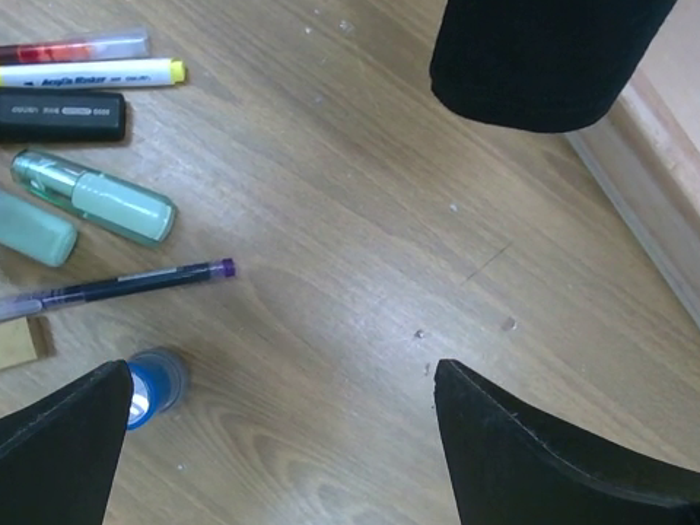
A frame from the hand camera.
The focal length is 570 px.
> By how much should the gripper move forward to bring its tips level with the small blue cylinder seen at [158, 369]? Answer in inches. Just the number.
2.3
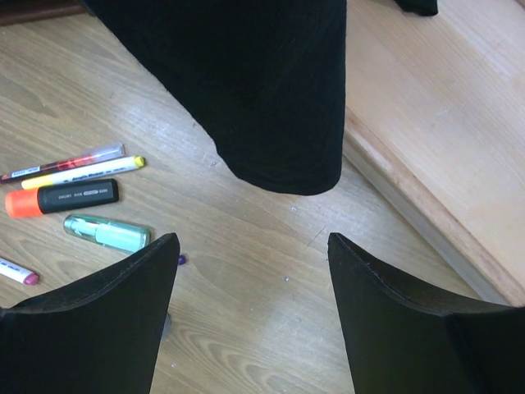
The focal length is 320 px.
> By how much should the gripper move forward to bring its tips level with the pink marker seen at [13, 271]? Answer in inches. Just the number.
2.7
